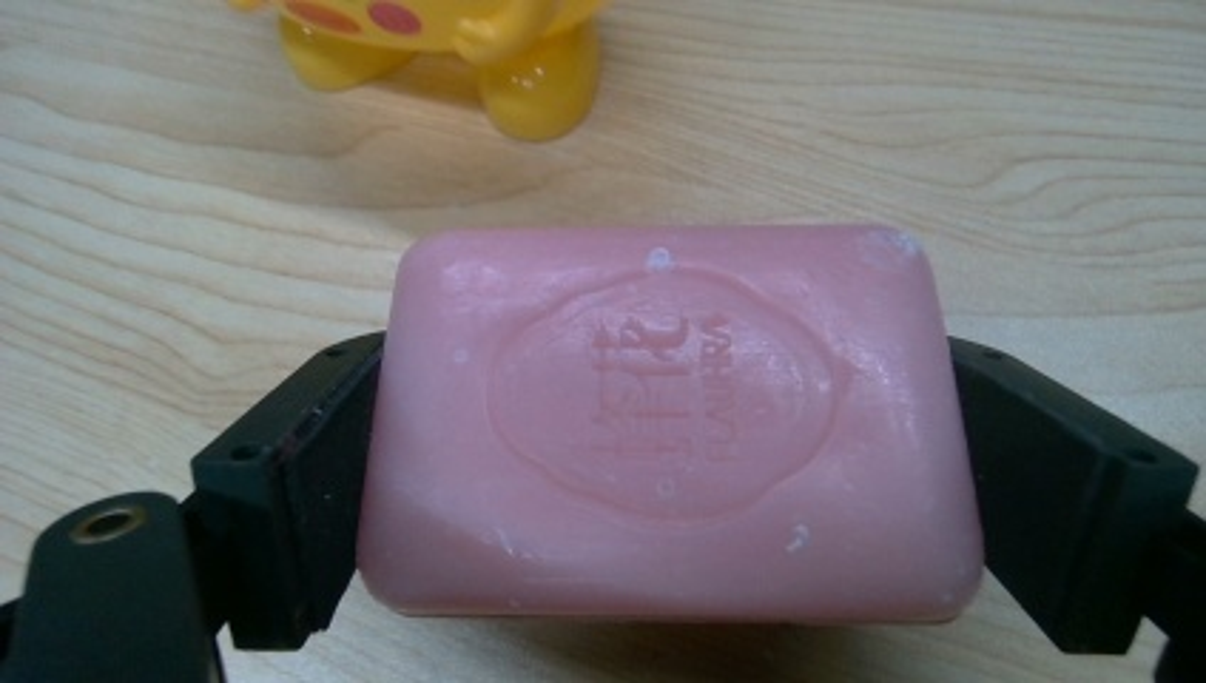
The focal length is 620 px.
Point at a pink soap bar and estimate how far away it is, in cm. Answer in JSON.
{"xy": [672, 448], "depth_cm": 7.4}
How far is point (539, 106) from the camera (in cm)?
14.6
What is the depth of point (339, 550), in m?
0.075
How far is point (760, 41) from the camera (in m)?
0.160
